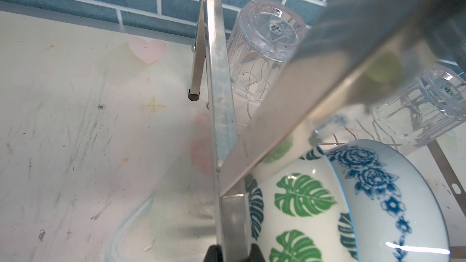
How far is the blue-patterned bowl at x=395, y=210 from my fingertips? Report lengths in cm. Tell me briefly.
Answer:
About 10.3 cm from the blue-patterned bowl at x=395, y=210.
